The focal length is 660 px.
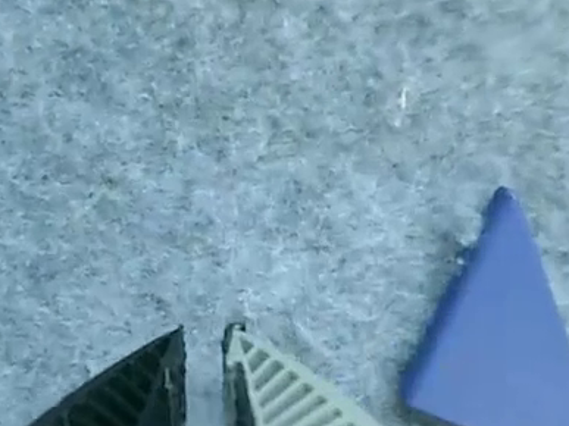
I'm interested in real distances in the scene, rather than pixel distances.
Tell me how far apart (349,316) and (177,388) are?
4.2cm

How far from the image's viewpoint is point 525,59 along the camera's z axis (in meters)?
0.131

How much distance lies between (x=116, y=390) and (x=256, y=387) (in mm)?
23

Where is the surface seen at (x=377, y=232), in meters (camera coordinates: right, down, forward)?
(0.019, 0.004, 0.138)

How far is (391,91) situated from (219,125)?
1.35 inches

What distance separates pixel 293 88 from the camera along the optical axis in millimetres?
133

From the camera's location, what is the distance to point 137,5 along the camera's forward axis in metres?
0.131

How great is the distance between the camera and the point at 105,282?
0.142 m

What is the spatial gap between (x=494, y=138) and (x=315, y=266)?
4.3 cm

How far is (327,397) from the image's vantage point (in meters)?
0.105

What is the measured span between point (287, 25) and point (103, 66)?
0.123 feet

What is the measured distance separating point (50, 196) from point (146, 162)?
22 mm

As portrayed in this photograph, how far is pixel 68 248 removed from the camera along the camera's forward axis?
0.460 ft

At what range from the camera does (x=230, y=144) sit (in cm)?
13.5

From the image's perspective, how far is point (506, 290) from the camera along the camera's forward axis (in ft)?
0.457

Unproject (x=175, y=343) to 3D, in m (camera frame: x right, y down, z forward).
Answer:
(-0.020, 0.024, 0.122)

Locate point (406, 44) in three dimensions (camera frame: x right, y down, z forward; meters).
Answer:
(0.023, -0.032, 0.131)

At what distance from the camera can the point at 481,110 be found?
133 millimetres
